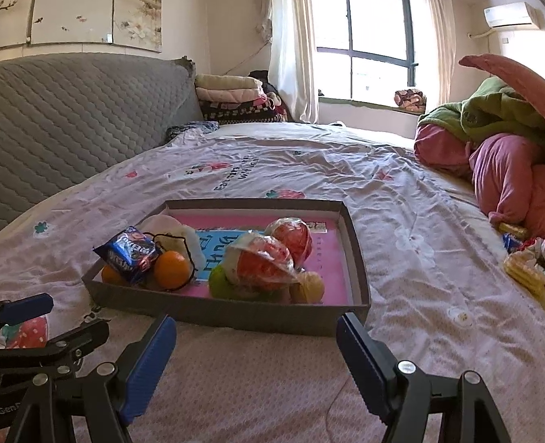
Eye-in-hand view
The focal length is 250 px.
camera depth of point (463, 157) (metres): 0.64
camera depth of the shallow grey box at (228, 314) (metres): 0.20
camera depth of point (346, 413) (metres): 0.13
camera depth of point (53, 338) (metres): 0.09
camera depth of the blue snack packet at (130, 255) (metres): 0.22
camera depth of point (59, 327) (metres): 0.18
